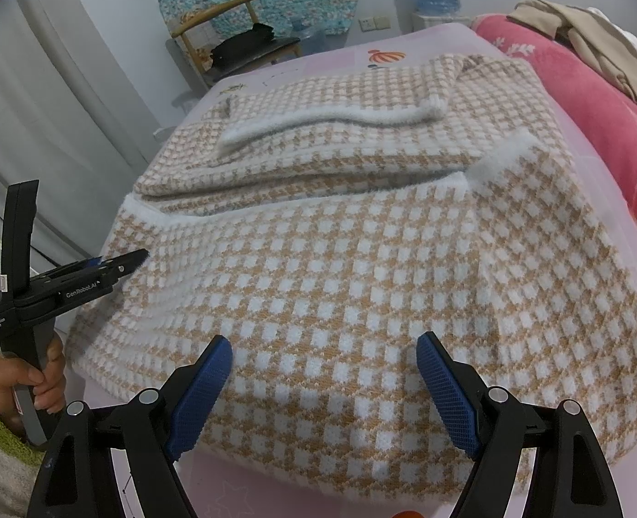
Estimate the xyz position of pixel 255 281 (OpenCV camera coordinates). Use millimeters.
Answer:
(-33, 11, 143)

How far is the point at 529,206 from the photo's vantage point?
4.67 inches

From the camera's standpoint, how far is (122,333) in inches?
7.04

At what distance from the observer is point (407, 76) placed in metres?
0.21

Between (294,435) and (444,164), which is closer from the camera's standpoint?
(294,435)

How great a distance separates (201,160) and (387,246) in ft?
0.71

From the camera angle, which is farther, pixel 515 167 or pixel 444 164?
pixel 444 164

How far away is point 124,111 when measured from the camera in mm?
1100

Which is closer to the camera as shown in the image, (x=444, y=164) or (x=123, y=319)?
(x=444, y=164)

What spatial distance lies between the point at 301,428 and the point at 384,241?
0.10m

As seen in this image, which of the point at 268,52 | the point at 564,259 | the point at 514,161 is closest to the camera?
the point at 564,259

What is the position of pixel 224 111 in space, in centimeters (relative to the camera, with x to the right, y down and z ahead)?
(-12.6, -19.5, 32.0)

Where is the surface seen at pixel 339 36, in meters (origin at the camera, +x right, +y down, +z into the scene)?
(0.109, -1.300, 1.251)

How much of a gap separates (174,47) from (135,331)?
6.245ft

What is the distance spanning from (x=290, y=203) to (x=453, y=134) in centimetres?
12.3

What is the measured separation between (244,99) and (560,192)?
0.32 metres

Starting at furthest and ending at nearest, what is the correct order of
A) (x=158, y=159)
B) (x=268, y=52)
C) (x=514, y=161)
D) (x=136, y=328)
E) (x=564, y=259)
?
1. (x=268, y=52)
2. (x=158, y=159)
3. (x=136, y=328)
4. (x=514, y=161)
5. (x=564, y=259)

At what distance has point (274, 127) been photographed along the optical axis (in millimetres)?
219

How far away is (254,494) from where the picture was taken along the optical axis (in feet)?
0.36

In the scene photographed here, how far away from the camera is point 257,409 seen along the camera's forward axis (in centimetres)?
10.7

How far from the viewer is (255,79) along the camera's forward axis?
45.9 centimetres

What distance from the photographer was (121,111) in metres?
1.09

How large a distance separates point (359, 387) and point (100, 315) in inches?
9.13
